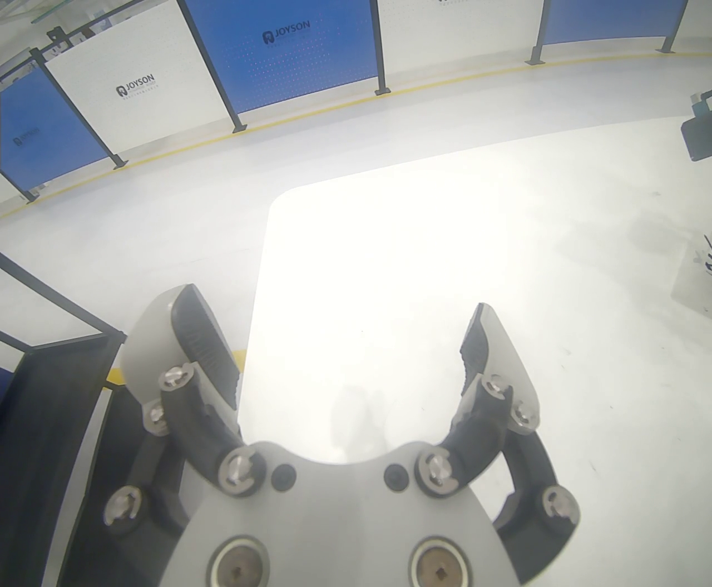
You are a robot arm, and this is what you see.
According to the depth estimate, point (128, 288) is 1.57 m from the camera.
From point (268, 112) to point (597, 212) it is 3.00 m.
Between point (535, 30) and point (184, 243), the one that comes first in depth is point (184, 243).
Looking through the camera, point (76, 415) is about 0.58 m away.
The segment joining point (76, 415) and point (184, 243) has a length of 1.34 m.
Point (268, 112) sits 2.55 m from the camera.
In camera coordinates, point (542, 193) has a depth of 0.34 m.
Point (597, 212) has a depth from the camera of 0.30 m.
